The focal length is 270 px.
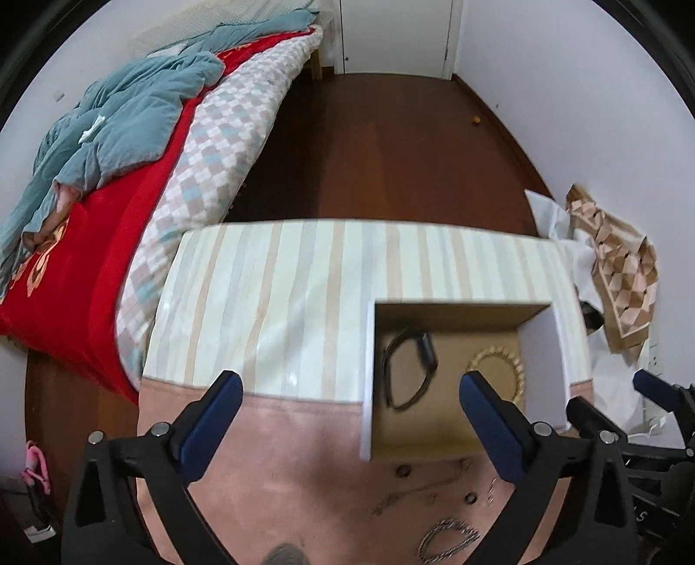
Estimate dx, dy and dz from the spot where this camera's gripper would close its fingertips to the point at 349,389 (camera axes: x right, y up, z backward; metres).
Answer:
(0.000, -0.056, -0.116)

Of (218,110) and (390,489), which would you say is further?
(218,110)

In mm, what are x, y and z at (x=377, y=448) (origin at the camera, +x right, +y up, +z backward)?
(25, -140, -214)

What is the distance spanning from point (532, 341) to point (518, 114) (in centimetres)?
139.1

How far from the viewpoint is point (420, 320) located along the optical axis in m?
0.236

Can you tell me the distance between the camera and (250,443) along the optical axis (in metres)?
0.222

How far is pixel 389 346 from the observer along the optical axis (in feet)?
0.840

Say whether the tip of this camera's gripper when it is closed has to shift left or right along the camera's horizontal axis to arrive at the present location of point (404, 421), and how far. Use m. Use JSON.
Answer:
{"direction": "right", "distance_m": 0.052}

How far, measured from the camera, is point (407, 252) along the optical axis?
1.008ft

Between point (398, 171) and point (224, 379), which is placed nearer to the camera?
point (224, 379)

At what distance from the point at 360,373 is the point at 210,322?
17.8 cm

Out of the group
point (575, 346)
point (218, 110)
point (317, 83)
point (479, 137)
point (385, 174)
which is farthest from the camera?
point (317, 83)

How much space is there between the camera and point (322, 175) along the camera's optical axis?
1.007 meters

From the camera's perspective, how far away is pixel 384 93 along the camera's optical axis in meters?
1.373

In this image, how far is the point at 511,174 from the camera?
1.025 m

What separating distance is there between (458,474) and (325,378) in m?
0.170

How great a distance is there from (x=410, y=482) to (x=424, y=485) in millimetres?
14

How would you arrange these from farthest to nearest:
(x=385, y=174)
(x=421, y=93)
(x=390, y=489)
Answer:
1. (x=421, y=93)
2. (x=385, y=174)
3. (x=390, y=489)

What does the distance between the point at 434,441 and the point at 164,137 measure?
25.21 inches

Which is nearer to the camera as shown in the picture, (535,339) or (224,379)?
(224,379)

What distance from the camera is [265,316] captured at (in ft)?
0.910

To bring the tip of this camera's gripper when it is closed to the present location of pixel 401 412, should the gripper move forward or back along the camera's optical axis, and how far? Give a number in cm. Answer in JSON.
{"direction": "forward", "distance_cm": 10.4}

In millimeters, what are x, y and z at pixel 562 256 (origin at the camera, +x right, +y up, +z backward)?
(325, 59, -307)

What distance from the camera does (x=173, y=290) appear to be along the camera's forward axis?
0.294 meters

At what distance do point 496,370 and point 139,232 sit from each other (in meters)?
0.491

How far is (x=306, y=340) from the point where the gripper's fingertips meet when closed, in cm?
14.3

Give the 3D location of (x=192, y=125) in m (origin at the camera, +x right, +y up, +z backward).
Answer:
(-0.339, 0.366, -0.415)
